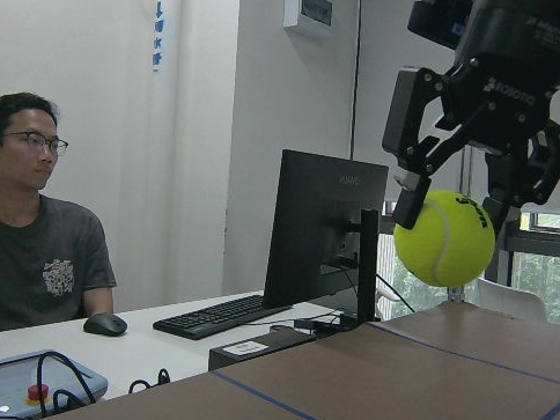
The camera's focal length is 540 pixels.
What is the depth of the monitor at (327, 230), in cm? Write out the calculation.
Actual span: about 31.9 cm
Edges: (319, 298), (337, 158)
Apparent span = sqrt((337 - 319)^2 + (298 - 158)^2) = 141 px
Distance = focal length * actual span / apparent span = 540 * 31.9 / 141 = 122.2 cm
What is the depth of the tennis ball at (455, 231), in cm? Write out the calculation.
Actual span: about 6.5 cm
Edges: (414, 273), (480, 207)
Apparent span = sqrt((480 - 414)^2 + (273 - 207)^2) = 93 px
Distance = focal length * actual span / apparent span = 540 * 6.5 / 93 = 37.7 cm
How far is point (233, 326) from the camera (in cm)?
136.6
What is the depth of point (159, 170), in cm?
255.6
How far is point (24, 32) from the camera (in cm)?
221.7
